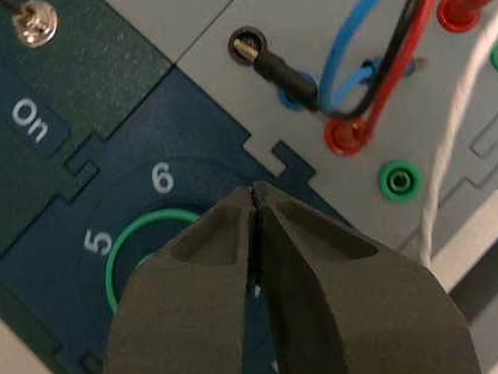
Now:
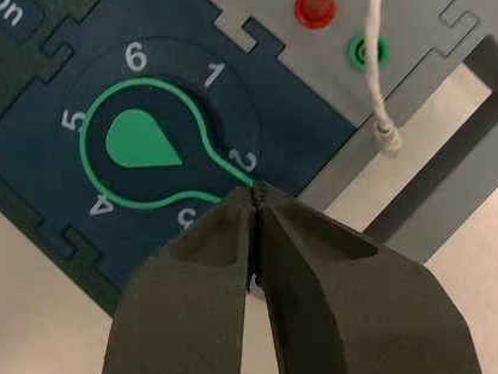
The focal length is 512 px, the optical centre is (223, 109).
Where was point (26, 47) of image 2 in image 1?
[50, 163]
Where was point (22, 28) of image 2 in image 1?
[46, 144]
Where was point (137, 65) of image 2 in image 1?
[163, 186]
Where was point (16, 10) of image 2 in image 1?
[40, 125]
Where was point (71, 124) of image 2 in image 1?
[93, 245]
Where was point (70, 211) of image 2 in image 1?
[89, 338]
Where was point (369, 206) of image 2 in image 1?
hidden
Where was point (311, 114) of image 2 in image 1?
hidden
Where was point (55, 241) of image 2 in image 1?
[72, 369]
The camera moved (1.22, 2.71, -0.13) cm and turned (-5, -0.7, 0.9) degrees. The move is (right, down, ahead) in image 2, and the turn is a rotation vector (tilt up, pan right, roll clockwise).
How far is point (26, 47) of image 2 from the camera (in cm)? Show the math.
In image 1: (50, 163)
Lens distortion: small
Corrected for the turn = (50, 163) rotated by (5, 0.7, -0.9) degrees = (58, 121)
Parallax in y = 121 - 47 = 74 px
Pixels from centre = 121 - 109 = 12 px
Depth = (focal length * move down - pixels from centre * move ahead) / parallax = (512 * 2.71 - 12 * (-0.13)) / 74 = (1387.52 - (-1.56)) / 74 = 1389.08 / 74 = 18.8 cm
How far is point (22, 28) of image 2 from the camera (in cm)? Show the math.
In image 1: (46, 144)
Lens distortion: small
Corrected for the turn = (46, 144) rotated by (5, 0.7, -0.9) degrees = (54, 102)
Parallax in y = 102 - 28 = 74 px
Pixels from centre = 102 - 109 = -7 px
Depth = (focal length * move down - pixels from centre * move ahead) / parallax = (512 * 2.71 - (-7) * (-0.13)) / 74 = (1387.52 - 0.91) / 74 = 1386.61 / 74 = 18.7 cm
